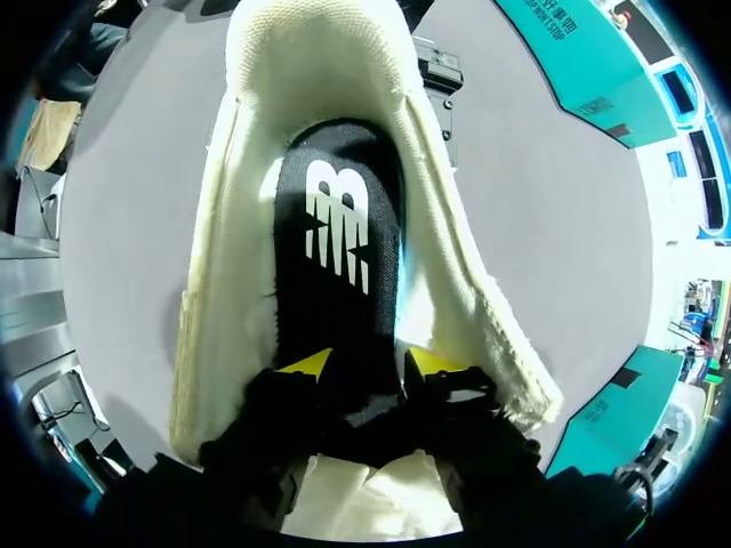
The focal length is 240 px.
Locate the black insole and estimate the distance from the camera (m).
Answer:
(338, 217), 0.103 m

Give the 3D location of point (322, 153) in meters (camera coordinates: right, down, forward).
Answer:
(-0.021, -0.049, 0.099)

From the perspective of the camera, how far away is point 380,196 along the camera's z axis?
4.05 inches

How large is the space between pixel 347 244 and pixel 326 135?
5.2cm

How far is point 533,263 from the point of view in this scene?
166 mm

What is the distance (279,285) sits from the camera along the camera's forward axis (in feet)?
0.345

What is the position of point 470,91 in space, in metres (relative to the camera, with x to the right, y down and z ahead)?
(0.084, -0.145, 0.155)

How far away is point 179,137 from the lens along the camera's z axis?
0.123 metres

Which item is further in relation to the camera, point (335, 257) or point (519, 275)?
point (519, 275)

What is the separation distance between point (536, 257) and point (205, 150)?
26.7 cm

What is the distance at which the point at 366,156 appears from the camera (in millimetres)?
101

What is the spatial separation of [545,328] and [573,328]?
0.182 ft

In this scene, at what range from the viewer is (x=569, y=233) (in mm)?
173

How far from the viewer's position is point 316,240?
0.104 meters

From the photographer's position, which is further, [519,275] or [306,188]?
[519,275]

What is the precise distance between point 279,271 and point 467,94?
7.73 inches

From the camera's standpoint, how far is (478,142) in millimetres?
156

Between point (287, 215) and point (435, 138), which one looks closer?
point (435, 138)
